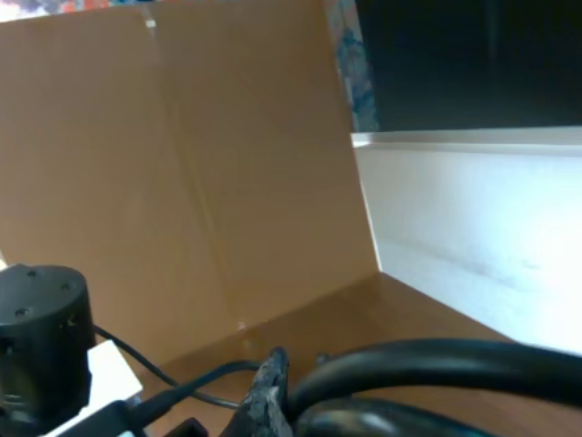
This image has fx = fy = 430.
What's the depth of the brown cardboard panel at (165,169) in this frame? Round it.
95 cm
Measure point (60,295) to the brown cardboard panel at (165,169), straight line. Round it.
74 cm
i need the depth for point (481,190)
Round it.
75 cm
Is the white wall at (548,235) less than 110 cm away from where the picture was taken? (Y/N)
Y
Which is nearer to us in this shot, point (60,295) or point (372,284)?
point (60,295)
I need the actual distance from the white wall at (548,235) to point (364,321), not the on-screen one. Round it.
46 cm
